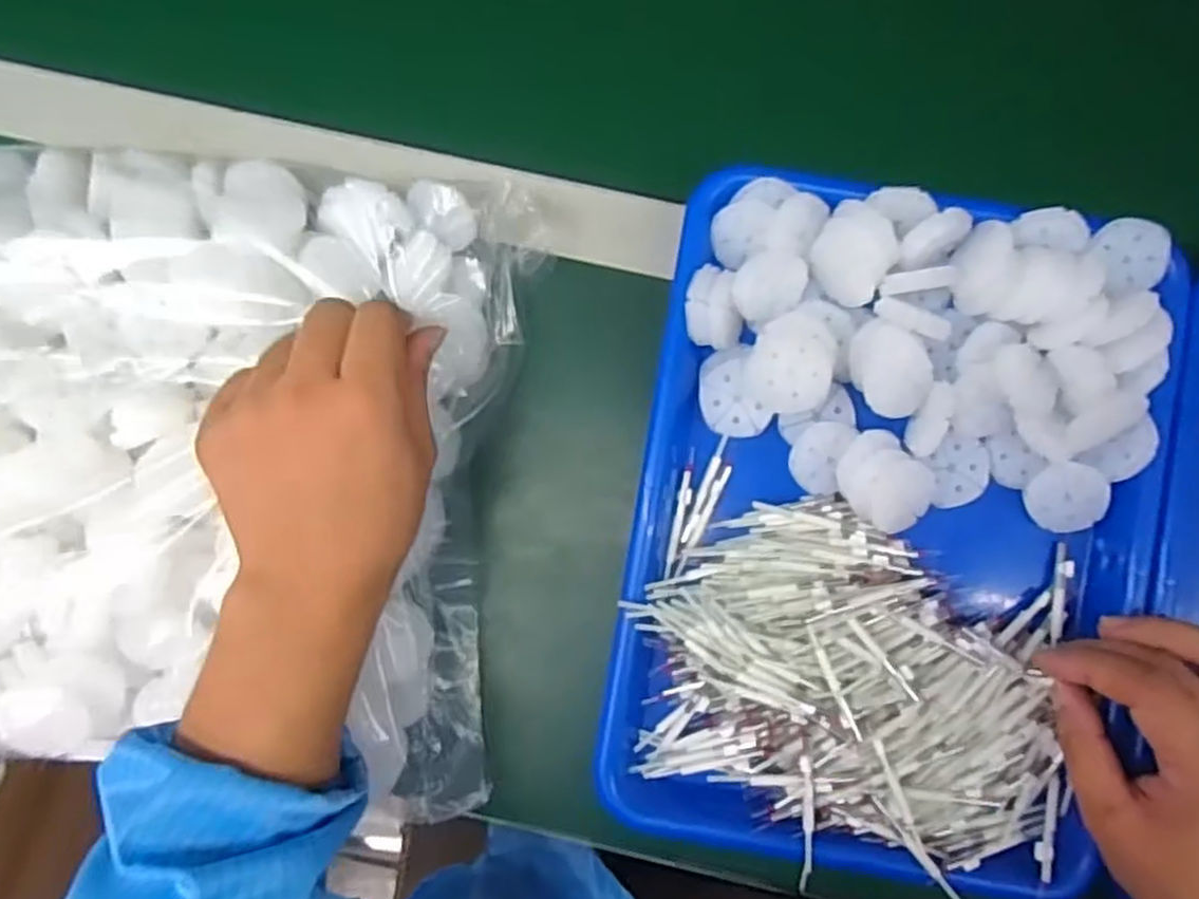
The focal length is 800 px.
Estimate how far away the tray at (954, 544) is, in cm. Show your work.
Edges: (848, 181), (731, 852)
Physical size ≈ 33.5 cm
Apparent size = √((848 − 731)² + (852 − 181)²) = 681 px
Distance from the camera = focal length × physical size ÷ apparent size = 800 × 33.5 ÷ 681 = 39.4 cm
